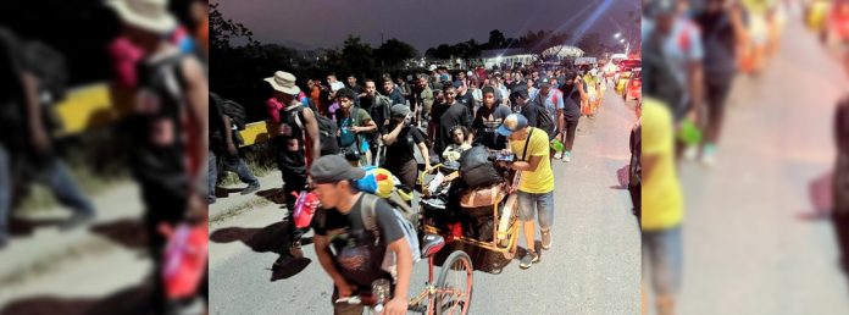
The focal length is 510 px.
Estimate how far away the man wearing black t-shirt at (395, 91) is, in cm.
577.3
